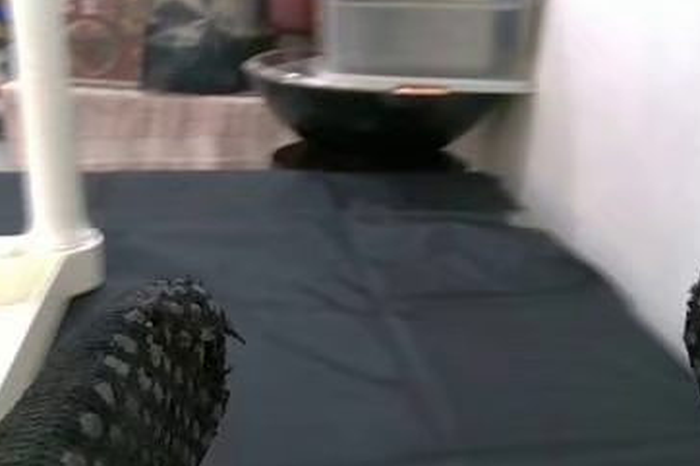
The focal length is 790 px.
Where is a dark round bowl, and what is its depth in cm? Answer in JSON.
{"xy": [395, 124], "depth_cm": 97.4}
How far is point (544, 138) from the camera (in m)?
0.899
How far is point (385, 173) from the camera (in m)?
0.904
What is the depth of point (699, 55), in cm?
59.3
